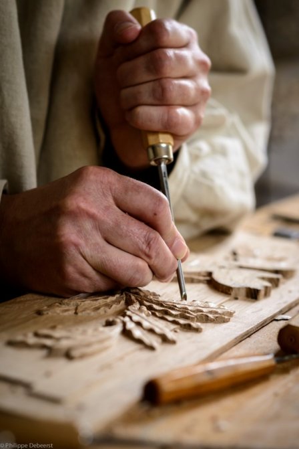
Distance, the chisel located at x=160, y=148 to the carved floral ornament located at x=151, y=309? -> That's roughly 0.144 m.
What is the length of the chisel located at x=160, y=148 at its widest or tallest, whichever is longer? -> Looks like 0.246 m.
